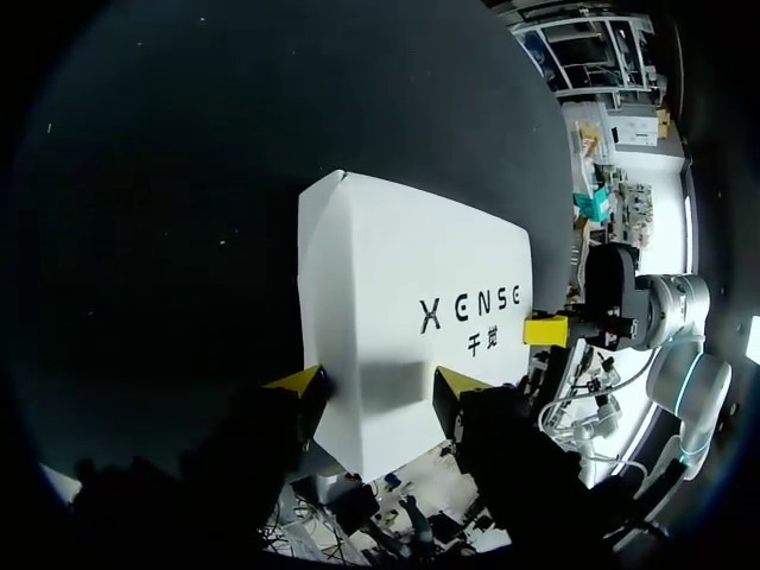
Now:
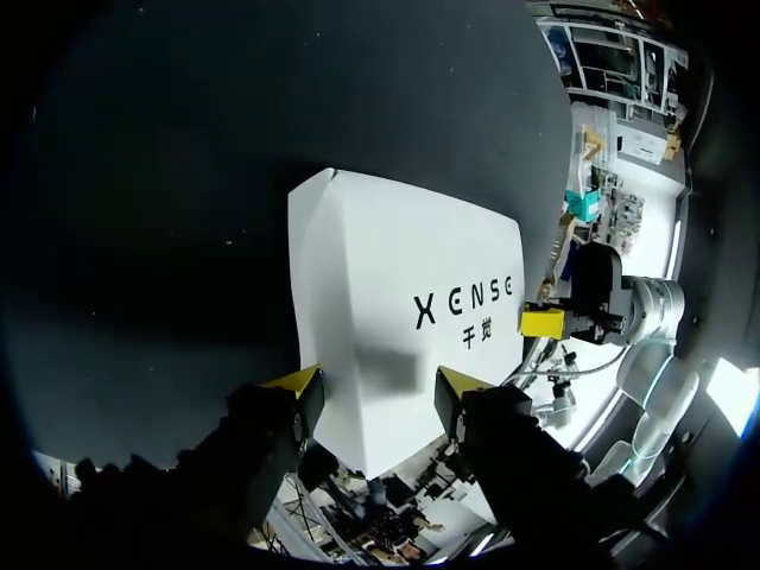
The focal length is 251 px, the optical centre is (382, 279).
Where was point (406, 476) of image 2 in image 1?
[453, 512]
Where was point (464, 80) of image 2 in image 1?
[448, 86]
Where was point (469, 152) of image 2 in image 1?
[468, 154]
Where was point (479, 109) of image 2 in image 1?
[468, 113]
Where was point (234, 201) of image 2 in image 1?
[239, 207]
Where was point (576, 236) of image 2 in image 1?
[593, 241]
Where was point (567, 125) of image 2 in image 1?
[559, 124]
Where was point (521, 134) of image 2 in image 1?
[516, 135]
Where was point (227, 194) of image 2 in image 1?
[232, 200]
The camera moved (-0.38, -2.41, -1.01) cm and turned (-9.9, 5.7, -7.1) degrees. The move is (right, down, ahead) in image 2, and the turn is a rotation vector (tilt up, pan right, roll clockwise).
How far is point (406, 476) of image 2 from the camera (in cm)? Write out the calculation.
Match in image 1: (453, 512)
Lens distortion: too large to triangulate
Depth by eye ≈ 342.8 cm
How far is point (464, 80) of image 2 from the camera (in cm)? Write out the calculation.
Match in image 1: (448, 86)
Lens distortion: too large to triangulate
Depth by eye ≈ 16.0 cm
